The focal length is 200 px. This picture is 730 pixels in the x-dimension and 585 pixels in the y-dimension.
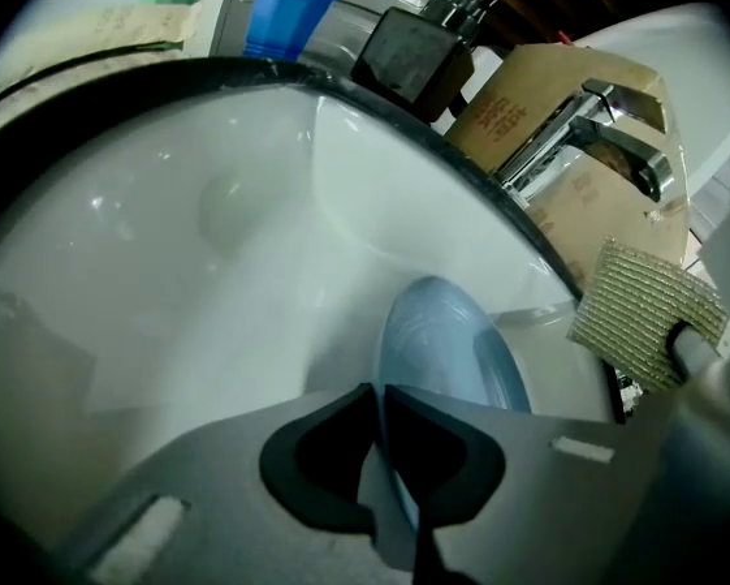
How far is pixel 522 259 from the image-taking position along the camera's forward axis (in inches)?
7.17

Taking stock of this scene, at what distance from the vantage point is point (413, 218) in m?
0.170

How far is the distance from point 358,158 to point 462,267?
0.152 metres

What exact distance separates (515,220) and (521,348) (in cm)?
21.1

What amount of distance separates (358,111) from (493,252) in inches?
7.15

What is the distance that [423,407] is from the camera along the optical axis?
7.6cm

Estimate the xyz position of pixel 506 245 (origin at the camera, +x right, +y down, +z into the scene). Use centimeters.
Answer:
(14.8, -4.9, 17.5)

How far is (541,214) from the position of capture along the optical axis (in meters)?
0.233

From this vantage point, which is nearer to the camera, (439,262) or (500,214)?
(500,214)

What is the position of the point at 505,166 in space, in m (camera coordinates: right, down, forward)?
(0.153, -0.138, 0.162)

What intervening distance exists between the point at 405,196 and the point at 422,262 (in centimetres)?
7.3

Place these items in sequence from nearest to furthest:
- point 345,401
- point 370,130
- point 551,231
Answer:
point 345,401
point 370,130
point 551,231

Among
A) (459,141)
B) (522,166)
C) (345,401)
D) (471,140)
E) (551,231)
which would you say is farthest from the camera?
(459,141)

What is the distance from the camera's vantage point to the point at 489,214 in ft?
0.511

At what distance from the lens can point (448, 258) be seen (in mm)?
195

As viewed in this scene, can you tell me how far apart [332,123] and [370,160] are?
4.1 cm

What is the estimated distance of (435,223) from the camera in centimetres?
17.0

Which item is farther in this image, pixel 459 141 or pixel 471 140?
pixel 459 141

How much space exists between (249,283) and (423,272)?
17.0cm

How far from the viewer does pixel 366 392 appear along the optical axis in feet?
0.317

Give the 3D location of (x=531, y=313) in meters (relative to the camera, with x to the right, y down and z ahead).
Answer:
(0.245, 0.032, 0.235)

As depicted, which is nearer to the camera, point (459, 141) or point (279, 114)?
point (279, 114)

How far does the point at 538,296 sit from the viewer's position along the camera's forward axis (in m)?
0.214
